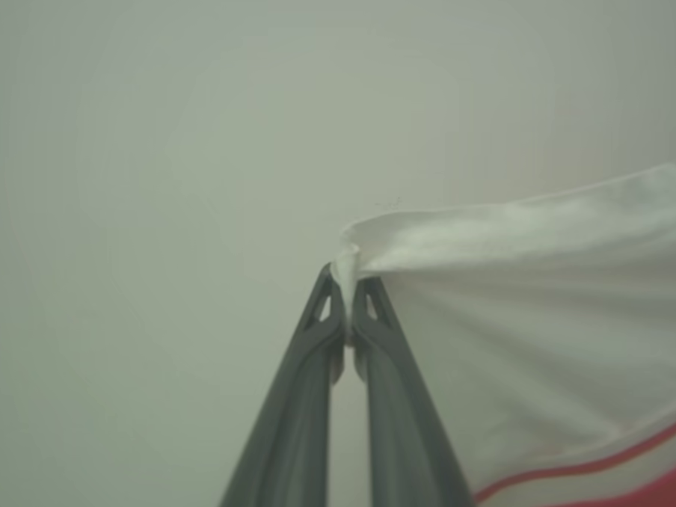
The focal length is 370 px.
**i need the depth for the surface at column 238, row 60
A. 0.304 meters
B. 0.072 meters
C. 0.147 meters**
A.

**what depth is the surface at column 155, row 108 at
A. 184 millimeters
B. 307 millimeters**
B.

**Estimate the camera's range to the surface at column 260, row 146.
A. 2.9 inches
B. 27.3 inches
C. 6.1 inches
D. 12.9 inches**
D.

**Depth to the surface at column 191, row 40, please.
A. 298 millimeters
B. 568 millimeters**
A.

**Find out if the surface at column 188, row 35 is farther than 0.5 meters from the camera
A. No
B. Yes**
A.

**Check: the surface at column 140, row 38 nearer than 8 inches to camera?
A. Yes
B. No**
B.

